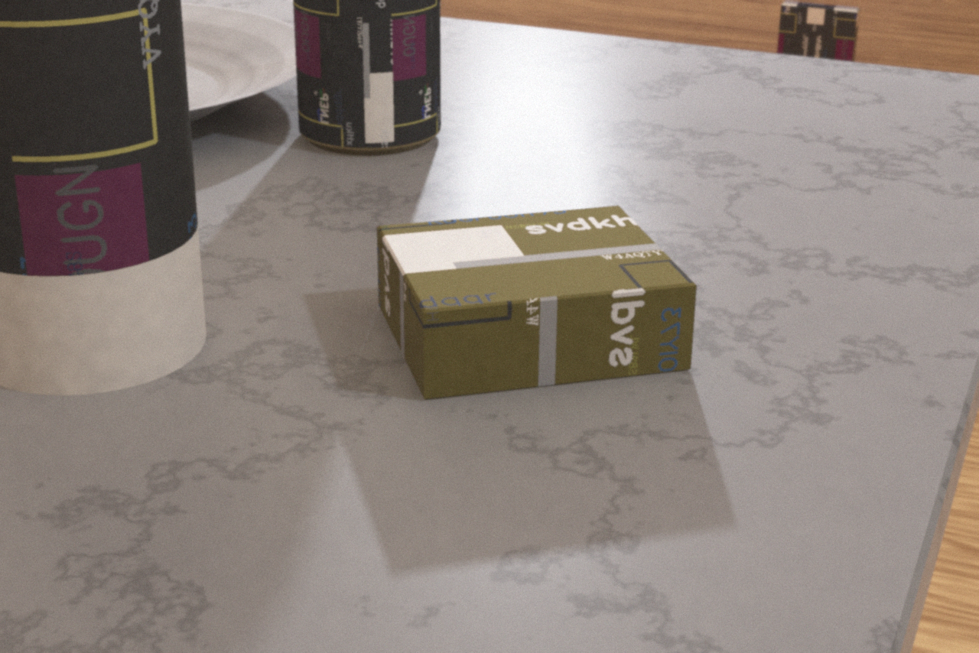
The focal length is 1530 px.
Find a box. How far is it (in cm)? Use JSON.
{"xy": [532, 300], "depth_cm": 46.8}
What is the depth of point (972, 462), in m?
2.049
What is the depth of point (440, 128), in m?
0.708
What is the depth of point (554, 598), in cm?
37.8
